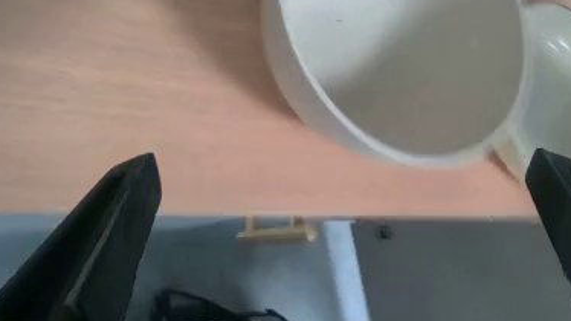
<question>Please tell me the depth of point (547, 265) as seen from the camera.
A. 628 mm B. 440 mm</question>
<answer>A</answer>
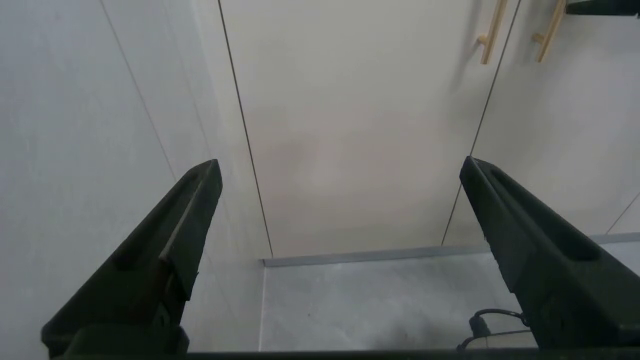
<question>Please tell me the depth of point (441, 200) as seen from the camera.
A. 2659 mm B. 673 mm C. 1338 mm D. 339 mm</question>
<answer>B</answer>
